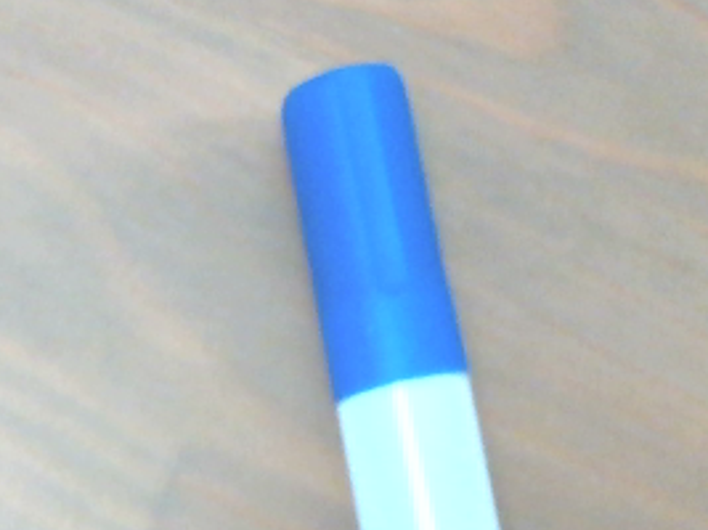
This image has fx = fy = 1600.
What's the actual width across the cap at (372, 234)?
1.4 centimeters
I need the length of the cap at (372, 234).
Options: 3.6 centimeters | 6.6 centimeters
3.6 centimeters
